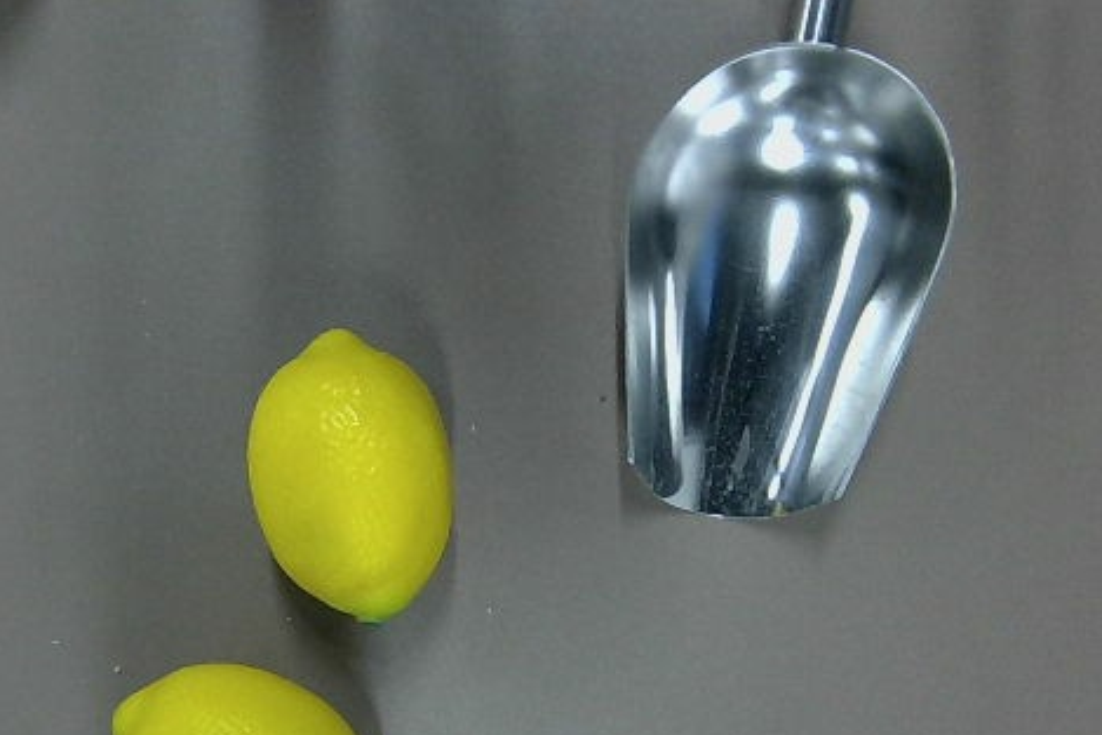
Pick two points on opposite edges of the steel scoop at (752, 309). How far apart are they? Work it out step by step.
Real span: about 14.9 cm
Opposite edges: (678, 506), (851, 49)
Span in the image = sqrt((851 - 678)^2 + (506 - 49)^2) = 489 px
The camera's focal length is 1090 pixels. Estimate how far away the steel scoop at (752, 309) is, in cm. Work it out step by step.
Depth = focal length * real span / span in the image = 1090 * 14.9 / 489 = 33.2 cm
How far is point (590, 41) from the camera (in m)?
0.377
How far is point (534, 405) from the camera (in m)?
0.378
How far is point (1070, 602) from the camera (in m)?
0.363
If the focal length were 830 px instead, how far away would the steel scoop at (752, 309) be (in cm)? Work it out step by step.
Depth = focal length * real span / span in the image = 830 * 14.9 / 489 = 25.3 cm
